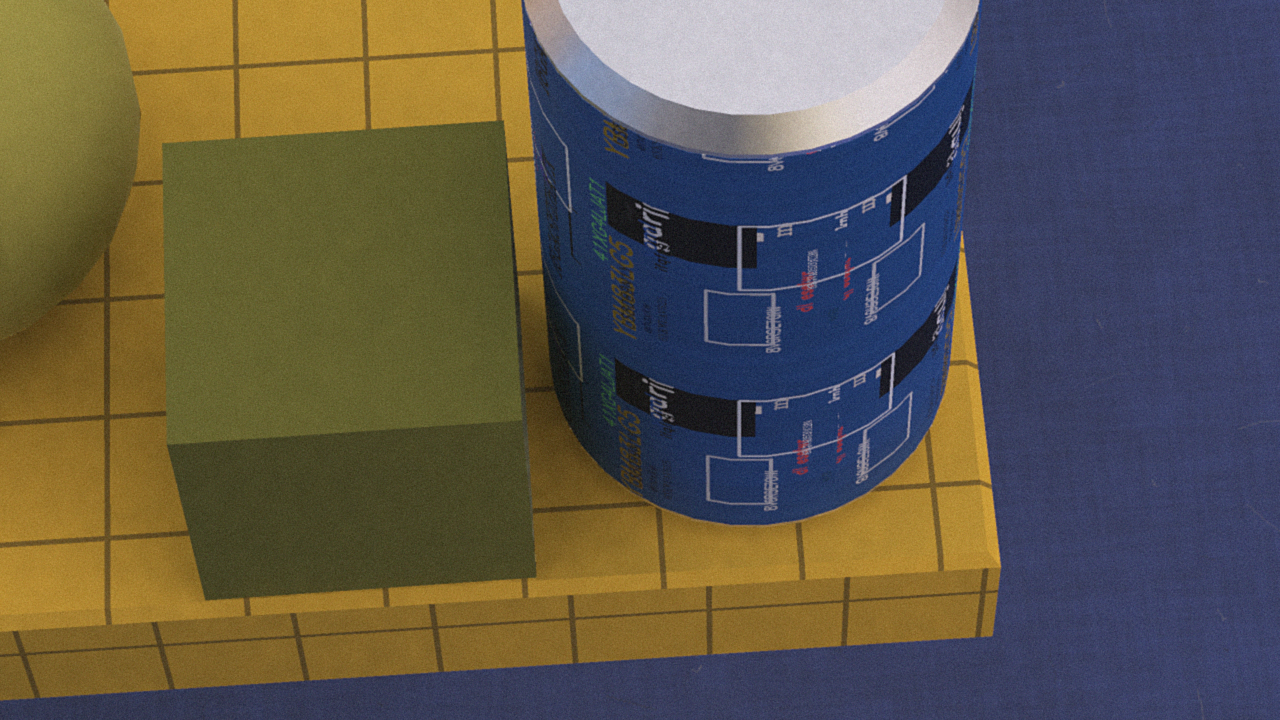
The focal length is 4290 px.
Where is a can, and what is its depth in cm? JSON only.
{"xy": [750, 239], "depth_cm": 61.3}
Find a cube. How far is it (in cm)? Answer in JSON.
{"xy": [346, 360], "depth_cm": 65.3}
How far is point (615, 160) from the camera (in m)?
0.607
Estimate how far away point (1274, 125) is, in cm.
149.6
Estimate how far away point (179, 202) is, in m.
0.667
